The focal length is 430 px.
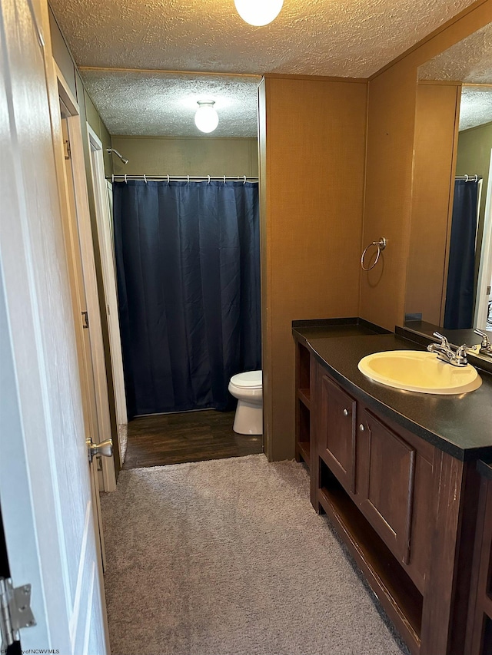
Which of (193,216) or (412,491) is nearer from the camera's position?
(412,491)

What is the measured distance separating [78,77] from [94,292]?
3.53ft

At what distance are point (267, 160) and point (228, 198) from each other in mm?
1077

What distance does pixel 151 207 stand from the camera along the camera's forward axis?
11.3ft

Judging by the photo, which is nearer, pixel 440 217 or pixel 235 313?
pixel 440 217

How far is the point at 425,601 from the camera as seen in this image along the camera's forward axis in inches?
52.7

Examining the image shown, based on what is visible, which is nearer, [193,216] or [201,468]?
[201,468]

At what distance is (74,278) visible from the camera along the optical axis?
4.05ft

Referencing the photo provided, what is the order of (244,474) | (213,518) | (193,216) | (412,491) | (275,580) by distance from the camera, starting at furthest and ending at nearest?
(193,216)
(244,474)
(213,518)
(275,580)
(412,491)

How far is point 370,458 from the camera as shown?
66.5 inches

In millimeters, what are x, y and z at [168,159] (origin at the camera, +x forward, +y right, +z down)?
(3580, -641, -1398)

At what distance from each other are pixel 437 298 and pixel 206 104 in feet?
6.02

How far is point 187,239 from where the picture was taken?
3529mm

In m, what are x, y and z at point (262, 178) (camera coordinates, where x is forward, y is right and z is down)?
(2.60, 0.10, -0.90)

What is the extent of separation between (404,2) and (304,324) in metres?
1.64

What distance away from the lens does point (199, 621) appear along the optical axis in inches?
66.3

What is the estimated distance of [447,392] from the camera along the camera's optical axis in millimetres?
1509

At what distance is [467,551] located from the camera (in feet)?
3.97

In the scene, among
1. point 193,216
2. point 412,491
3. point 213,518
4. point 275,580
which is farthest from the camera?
point 193,216

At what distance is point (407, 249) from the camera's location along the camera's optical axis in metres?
2.24

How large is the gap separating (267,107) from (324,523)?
2276 mm

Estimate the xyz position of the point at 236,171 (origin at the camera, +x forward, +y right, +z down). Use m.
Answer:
(3.68, -0.08, -1.33)

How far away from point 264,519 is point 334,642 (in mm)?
730
